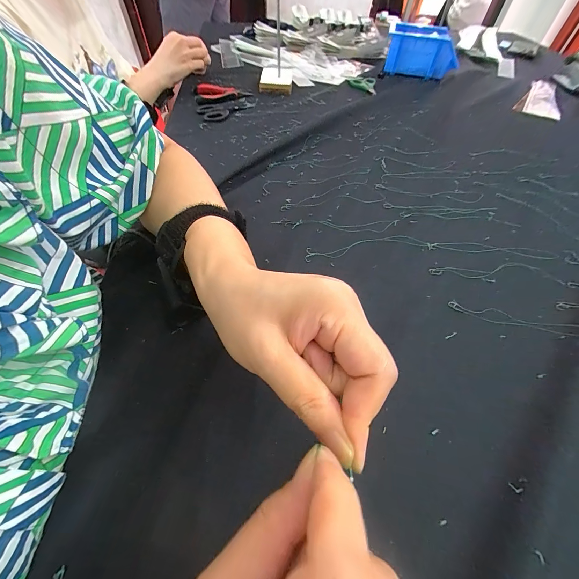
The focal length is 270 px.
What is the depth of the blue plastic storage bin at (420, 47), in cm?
67.0
